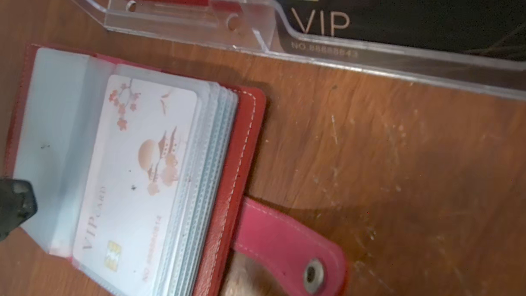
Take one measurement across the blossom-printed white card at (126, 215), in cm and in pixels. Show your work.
True size ≈ 8.9 cm
Opposite edges: (111, 291), (153, 82)
Size in the image = sqrt((153 - 111)^2 + (291 - 82)^2) = 213 px
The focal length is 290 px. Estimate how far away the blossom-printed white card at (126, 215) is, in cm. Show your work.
Depth = focal length * true size / size in the image = 290 * 8.9 / 213 = 12.1 cm
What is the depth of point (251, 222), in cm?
12.1
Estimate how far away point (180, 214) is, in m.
0.119
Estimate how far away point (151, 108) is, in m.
0.126
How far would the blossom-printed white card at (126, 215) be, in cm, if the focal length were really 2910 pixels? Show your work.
Depth = focal length * true size / size in the image = 2910 * 8.9 / 213 = 121.6 cm
